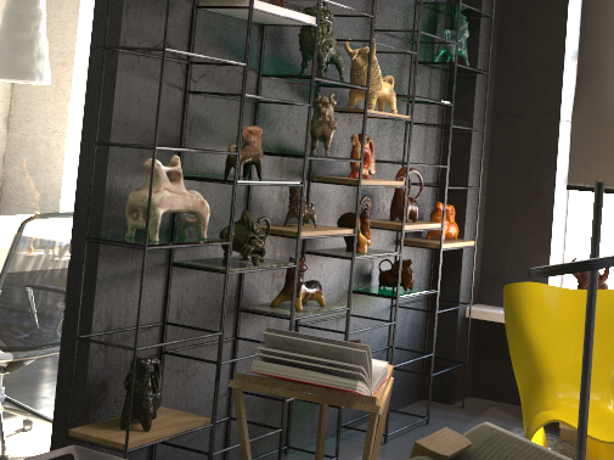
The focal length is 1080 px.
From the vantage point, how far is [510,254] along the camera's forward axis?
6501 mm

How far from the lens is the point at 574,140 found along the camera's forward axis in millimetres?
6266

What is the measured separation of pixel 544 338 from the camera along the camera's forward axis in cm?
495

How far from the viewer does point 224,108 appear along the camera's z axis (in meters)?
4.45

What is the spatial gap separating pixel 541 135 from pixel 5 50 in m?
3.73

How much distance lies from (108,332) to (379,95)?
1.90 metres

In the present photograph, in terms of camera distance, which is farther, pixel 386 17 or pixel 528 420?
pixel 386 17

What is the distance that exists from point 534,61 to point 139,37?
3.16 m

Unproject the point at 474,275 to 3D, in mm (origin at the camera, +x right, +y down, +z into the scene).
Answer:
(1015, 274, 6537)

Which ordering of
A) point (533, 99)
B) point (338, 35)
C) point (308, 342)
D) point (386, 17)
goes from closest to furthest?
point (308, 342)
point (338, 35)
point (386, 17)
point (533, 99)

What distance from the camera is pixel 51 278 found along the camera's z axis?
3.82 metres

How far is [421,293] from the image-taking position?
5.67 m

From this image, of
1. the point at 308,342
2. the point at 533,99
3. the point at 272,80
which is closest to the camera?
the point at 308,342

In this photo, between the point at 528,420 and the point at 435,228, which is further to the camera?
the point at 435,228

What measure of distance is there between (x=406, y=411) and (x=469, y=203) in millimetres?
1240

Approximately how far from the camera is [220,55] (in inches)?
172

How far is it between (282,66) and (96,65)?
1.13 meters

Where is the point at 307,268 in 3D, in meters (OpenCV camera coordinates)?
(0.00, 0.16, 4.74)

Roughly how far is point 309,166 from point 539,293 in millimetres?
1219

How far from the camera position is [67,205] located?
3.84 m

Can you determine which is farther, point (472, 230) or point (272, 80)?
point (472, 230)

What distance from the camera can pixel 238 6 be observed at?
4.09 metres

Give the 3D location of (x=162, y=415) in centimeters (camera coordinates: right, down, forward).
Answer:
(-53, 68, 416)
